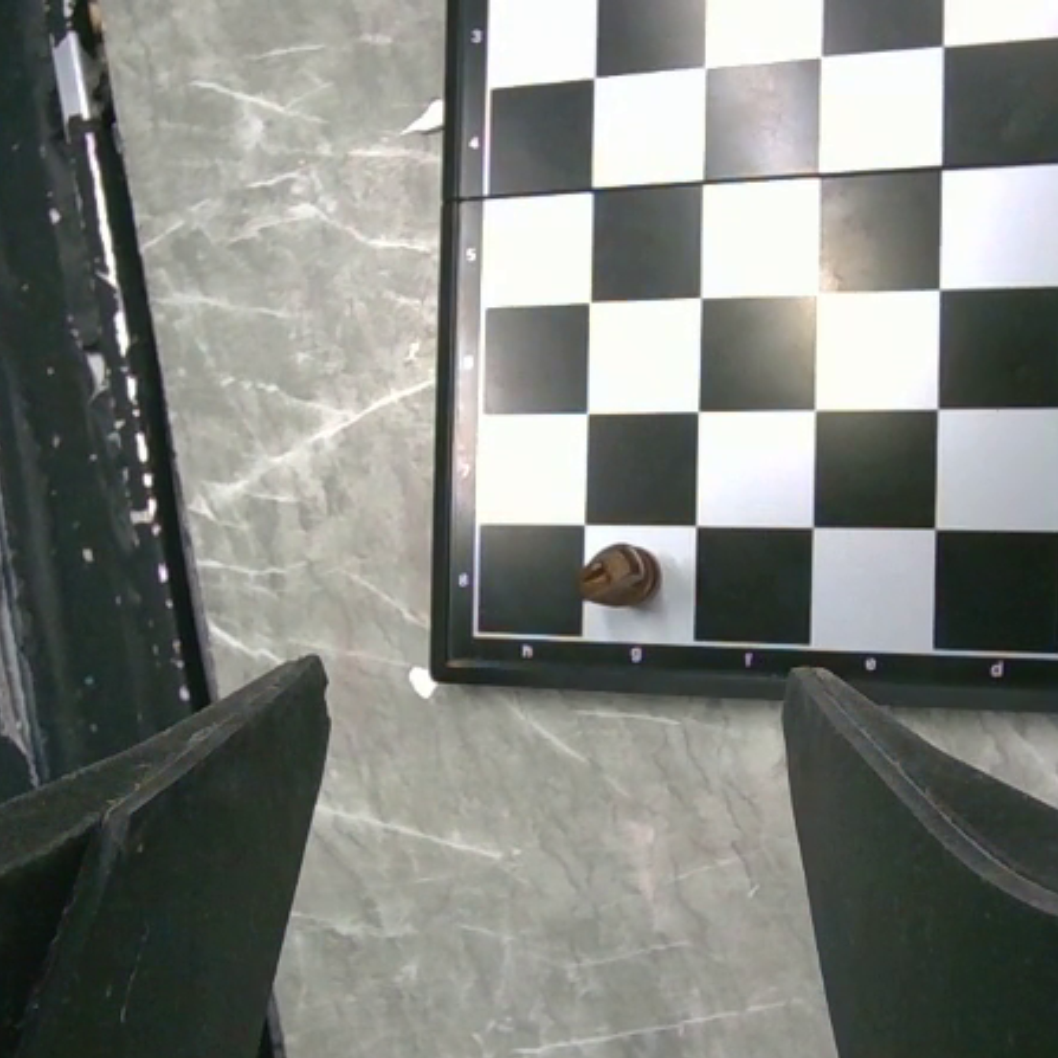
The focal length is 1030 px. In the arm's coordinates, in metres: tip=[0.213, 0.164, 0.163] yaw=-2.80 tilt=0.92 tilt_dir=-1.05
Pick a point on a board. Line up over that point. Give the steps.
Board: pixel (1000, 318)
Going straight down, the gripper lands at: (687, 642)
Gap right in the image ≈ 0.083 m
Gap up in the image ≈ 0.085 m
Image right, in the arm's axes = (cos(yaw), sin(yaw)) = (cos(-2.80), sin(-2.80)) = (-0.942, -0.335)
Image up, in the arm's axes = (-sin(yaw), cos(yaw)) = (0.335, -0.942)
Move = gap right · image right + gap up · image up = 0.083 · (-0.942, -0.335) + 0.085 · (0.335, -0.942) = (-0.050, -0.108) m
New position = tip + move = (0.213, 0.164) + (-0.050, -0.108) = (0.163, 0.056) m
Distance to move = √((-0.050)² + (-0.108)²) = 0.119 m
Lined up already (within 0.02 m)? 0.119 ≥ 0.02, so no
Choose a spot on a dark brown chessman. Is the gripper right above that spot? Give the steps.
Dark brown chessman: pixel (623, 573)
Going straight down, the gripper lands at: (687, 642)
Gap right in the image ≈ -0.010 m
Gap up in the image ≈ 0.019 m
Image right, in the arm's axes = (cos(yaw), sin(yaw)) = (cos(-2.80), sin(-2.80)) = (-0.942, -0.335)
Image up, in the arm's axes = (-sin(yaw), cos(yaw)) = (0.335, -0.942)
Move = gap right · image right + gap up · image up = -0.010 · (-0.942, -0.335) + 0.019 · (0.335, -0.942) = (0.016, -0.015) m
New position = tip + move = (0.213, 0.164) + (0.016, -0.015) = (0.229, 0.149) m
Distance to move = √(0.016² + (-0.015)²) = 0.022 m
Lined up (within 0.02 m)? 0.022 ≥ 0.02, so no
